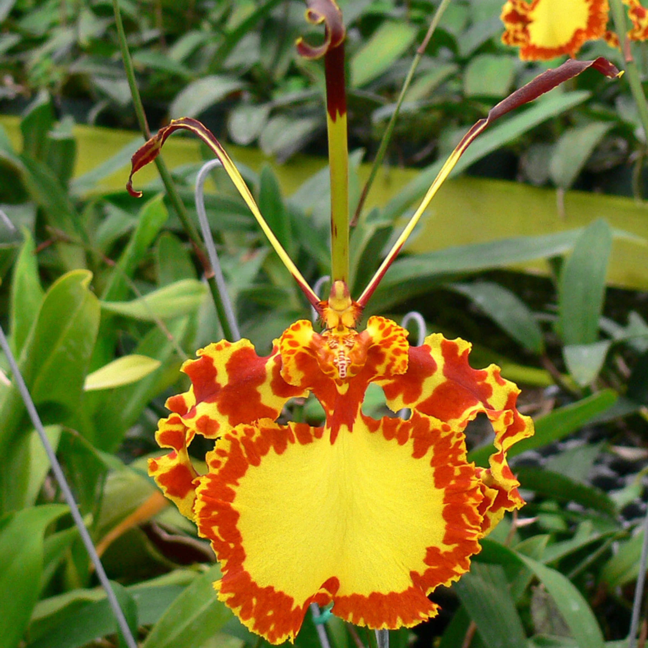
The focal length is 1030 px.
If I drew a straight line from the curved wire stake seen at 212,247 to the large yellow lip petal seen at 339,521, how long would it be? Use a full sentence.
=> The distance from the curved wire stake seen at 212,247 to the large yellow lip petal seen at 339,521 is 9.1 centimeters.
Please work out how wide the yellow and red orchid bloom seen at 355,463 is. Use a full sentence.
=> In reality, the yellow and red orchid bloom seen at 355,463 is 7.7 centimeters wide.
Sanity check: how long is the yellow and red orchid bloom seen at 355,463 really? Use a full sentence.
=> The physical length of the yellow and red orchid bloom seen at 355,463 comes to roughly 13.4 centimeters.
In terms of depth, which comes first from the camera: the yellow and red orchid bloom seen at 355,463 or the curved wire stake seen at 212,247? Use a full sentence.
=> Out of the yellow and red orchid bloom seen at 355,463 and the curved wire stake seen at 212,247, closest to the camera is the yellow and red orchid bloom.
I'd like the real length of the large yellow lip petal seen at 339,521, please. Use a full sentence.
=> Judging from the image, the large yellow lip petal seen at 339,521 is about 5.7 centimeters long.
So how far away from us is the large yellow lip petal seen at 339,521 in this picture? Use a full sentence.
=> Measured from the camera, the large yellow lip petal seen at 339,521 is 21.0 centimeters away.
